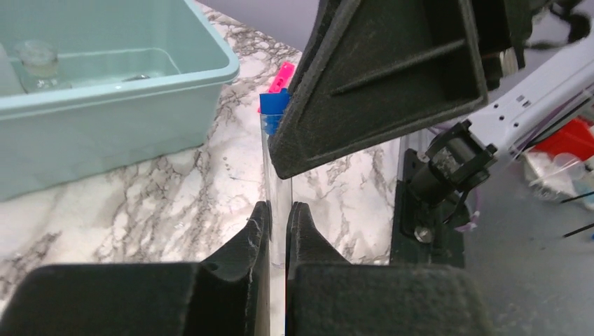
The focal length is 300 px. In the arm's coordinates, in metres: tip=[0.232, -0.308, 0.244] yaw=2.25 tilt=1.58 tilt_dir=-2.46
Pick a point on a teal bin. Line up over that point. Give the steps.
Teal bin: at (79, 131)
Spot straight below the gripper: (285, 209)
Gap right in the picture ≈ -0.172 m
Gap up in the picture ≈ 0.134 m
Picture right, in the arm's axes = (cos(yaw), sin(yaw)) = (cos(2.25), sin(2.25)) = (-0.628, 0.778)
Picture up, in the arm's axes = (-sin(yaw), cos(yaw)) = (-0.778, -0.628)
Move = gap right × picture right + gap up × picture up = -0.172 × (-0.628, 0.778) + 0.134 × (-0.778, -0.628) = (0.004, -0.218) m
New position = tip + move = (0.232, -0.308) + (0.004, -0.218) = (0.236, -0.526) m
Distance to move = √(0.004² + (-0.218)²) = 0.218 m
Lined up before moving (within 0.02 m)? 0.218 ≥ 0.02, so no
